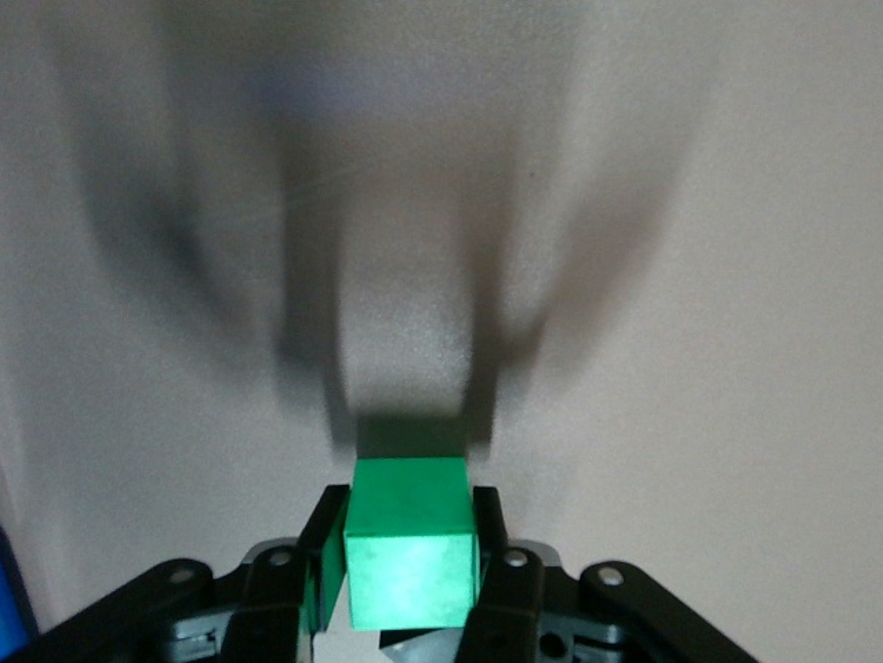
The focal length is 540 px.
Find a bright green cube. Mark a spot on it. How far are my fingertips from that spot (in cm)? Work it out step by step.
Where the fingertips would meet: at (411, 539), depth ≈ 16.4 cm
Bright green cube: at (409, 532), depth ≈ 13.6 cm
Ahead = object depth - fingertip depth = 13.6 - 16.4 = -2.8 cm
Right of the fingertips ≈ 0.1 cm
Down from the fingertips ≈ -1.3 cm
Distance = √(ahead² + right² + down²) = √((-2.8)² + 0.1² + (-1.3)²) = 3.1 cm
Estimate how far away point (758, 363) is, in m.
0.144
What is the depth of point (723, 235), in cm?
12.6
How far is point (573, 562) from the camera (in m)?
0.188
